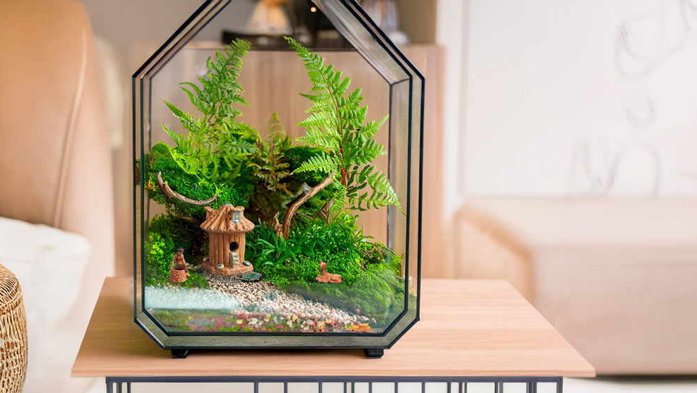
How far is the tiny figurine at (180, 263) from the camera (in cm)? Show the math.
Edges: (181, 248), (177, 282)
True size: about 3.8 cm
Size in the image = sqrt((181 - 177)^2 + (282 - 248)^2) = 34 px
Focal length: about 720 px
Depth = focal length * true size / size in the image = 720 * 3.8 / 34 = 80.5 cm
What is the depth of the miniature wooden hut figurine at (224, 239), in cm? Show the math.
Edges: (227, 203), (227, 275)
True size: about 7.8 cm
Size in the image = 275 - 203 = 72 px
Depth = focal length * true size / size in the image = 720 * 7.8 / 72 = 78.0 cm
